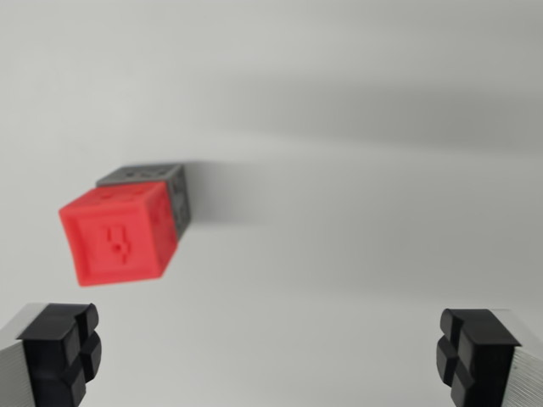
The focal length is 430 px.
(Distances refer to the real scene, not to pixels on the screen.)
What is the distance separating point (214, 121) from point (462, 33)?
0.690 feet

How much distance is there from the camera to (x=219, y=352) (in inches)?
16.50

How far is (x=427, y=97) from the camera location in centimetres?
35.4

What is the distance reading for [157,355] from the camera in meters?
0.421

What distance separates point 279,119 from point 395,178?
112 mm

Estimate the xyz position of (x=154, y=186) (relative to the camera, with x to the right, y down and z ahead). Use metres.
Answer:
(-0.088, -0.013, 0.305)

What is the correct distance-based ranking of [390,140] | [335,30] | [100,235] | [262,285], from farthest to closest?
[262,285], [390,140], [335,30], [100,235]

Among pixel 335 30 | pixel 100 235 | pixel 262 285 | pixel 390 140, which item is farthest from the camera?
pixel 262 285

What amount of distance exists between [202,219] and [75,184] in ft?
0.369

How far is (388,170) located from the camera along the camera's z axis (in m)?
0.370

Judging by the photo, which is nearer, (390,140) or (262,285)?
(390,140)

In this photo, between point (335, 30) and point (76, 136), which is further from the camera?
point (76, 136)

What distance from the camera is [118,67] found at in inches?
13.77

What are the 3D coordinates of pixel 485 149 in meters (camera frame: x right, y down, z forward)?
(0.175, -0.047, 0.365)

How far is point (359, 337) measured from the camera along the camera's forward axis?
1.356 feet

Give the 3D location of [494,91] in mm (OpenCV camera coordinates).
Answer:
(176, -92, 352)

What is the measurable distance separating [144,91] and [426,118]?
23.4cm

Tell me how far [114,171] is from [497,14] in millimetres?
328

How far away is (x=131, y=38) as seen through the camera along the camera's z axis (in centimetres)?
34.4

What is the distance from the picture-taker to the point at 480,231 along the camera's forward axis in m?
0.384

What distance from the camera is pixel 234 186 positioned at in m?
0.375

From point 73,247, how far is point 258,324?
196mm

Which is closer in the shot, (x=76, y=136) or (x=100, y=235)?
(x=100, y=235)
